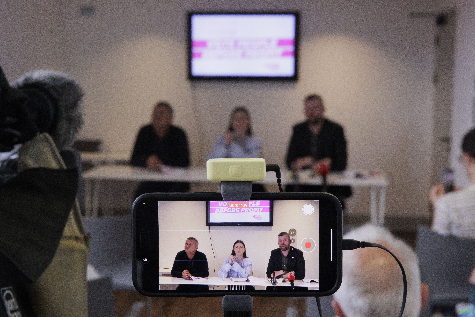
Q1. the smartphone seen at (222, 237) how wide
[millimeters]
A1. 69 mm.

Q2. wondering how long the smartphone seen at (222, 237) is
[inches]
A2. 6.2 in.

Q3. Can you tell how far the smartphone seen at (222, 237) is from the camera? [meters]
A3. 0.476 m.

